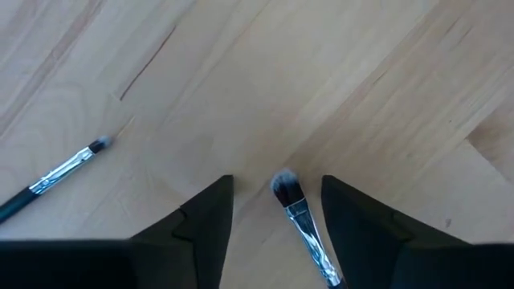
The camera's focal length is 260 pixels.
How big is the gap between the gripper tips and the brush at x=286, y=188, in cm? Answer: 0.7
